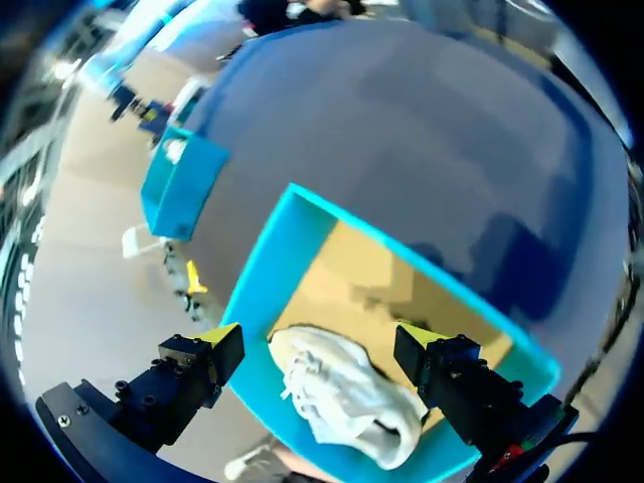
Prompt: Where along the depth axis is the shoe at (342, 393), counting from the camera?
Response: 21.8 centimeters

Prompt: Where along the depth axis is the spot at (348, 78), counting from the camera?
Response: 37.7 centimeters

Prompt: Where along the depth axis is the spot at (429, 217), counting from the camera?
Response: 28.3 centimeters

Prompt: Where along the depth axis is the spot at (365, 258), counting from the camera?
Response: 32.0 centimeters

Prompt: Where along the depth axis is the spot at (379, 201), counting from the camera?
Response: 32.2 centimeters

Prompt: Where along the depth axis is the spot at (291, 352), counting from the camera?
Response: 28.9 centimeters

